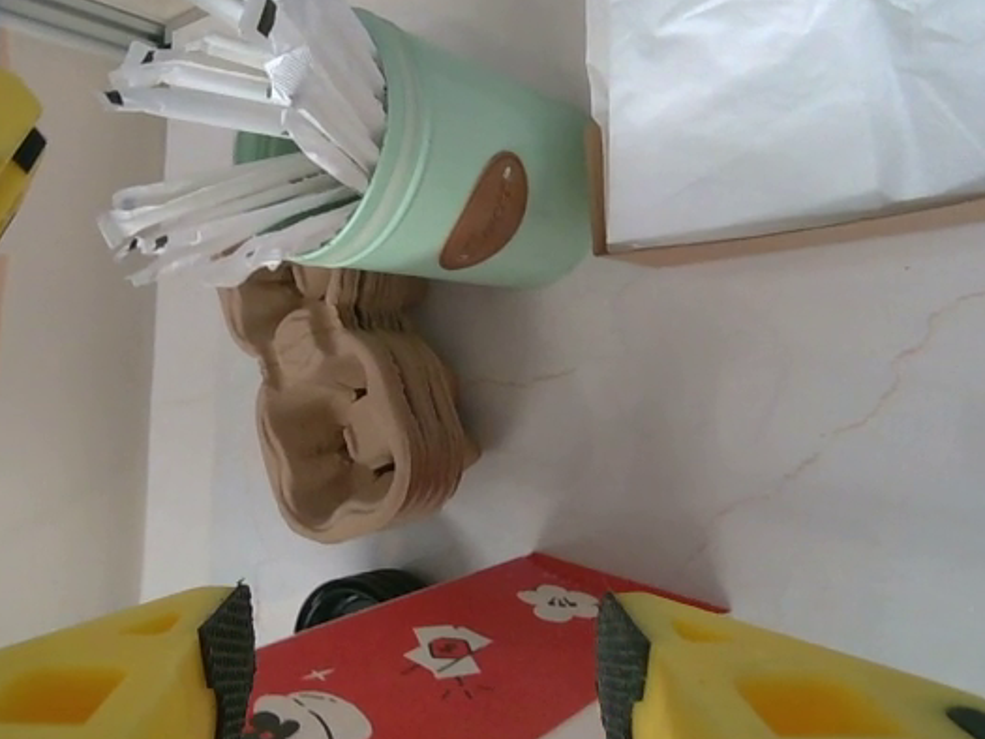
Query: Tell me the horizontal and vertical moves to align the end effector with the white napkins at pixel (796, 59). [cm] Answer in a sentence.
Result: To line the gripper up with the white napkins at pixel (796, 59), it should move 13.9 centimetres right and 4.9 centimetres up.
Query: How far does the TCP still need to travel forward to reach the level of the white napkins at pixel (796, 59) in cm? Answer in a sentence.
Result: Ignoring sideways offset, the white napkins at pixel (796, 59) are ahead of the fingertips along the tool axis by 22.7 centimetres.
